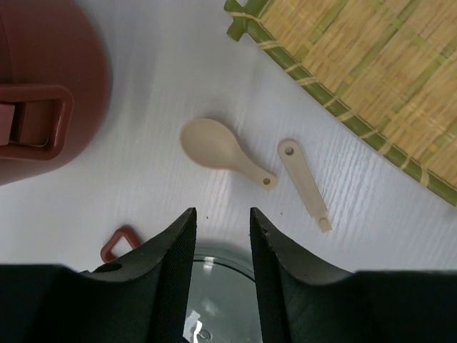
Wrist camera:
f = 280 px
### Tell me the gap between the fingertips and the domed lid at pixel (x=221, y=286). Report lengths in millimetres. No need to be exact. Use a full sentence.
Right now, the domed lid at pixel (x=221, y=286) is 95 mm from the gripper tips.

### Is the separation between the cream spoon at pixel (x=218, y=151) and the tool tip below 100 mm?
Yes.

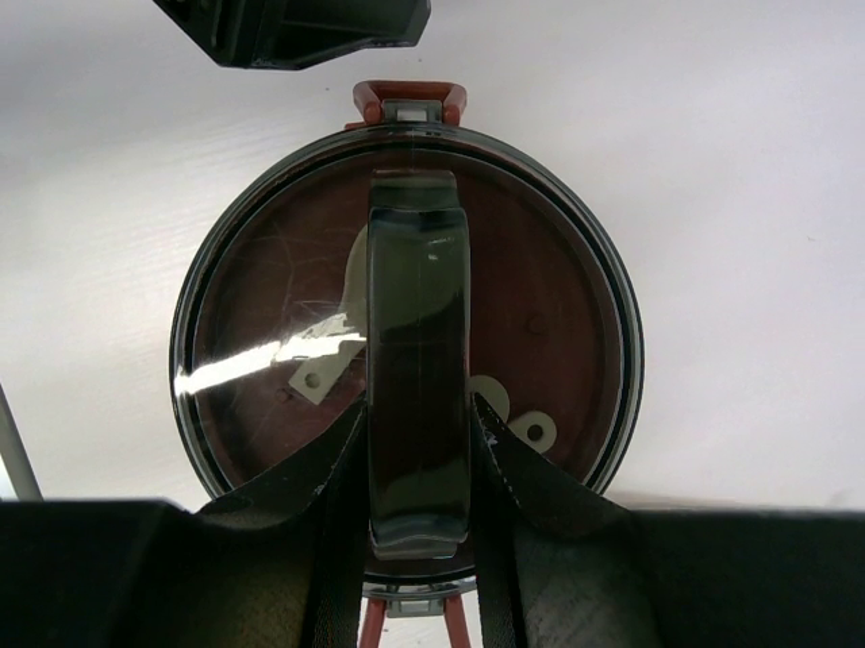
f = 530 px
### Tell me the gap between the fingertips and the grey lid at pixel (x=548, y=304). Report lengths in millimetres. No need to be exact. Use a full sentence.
Right now, the grey lid at pixel (x=548, y=304) is 51 mm from the gripper tips.

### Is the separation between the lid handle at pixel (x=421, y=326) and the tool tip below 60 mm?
Yes.

